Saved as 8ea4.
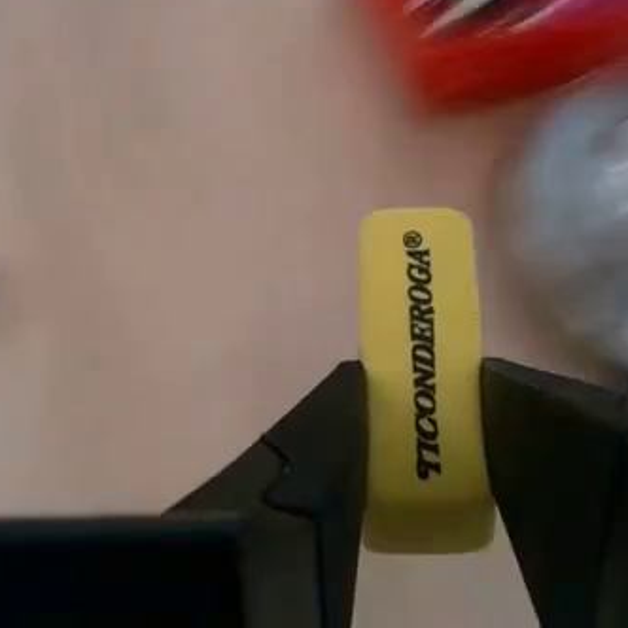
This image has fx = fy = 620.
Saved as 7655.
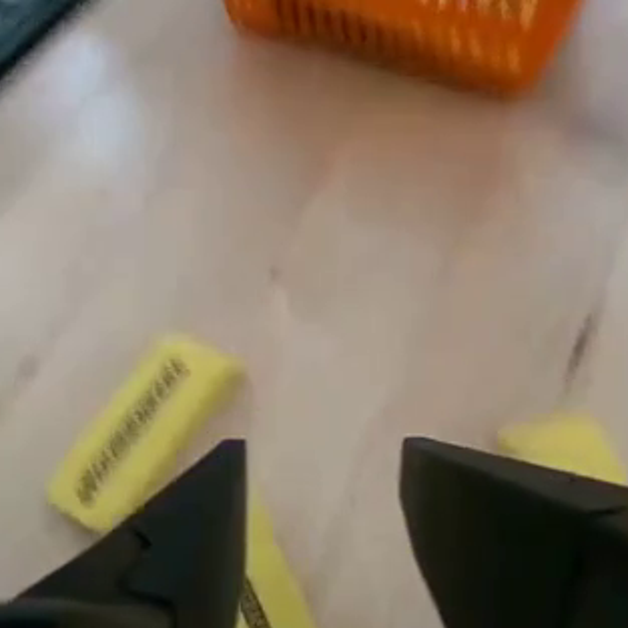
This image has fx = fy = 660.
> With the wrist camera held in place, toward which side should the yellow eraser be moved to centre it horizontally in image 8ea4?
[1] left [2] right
[1] left
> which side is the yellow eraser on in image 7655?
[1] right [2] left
[2] left
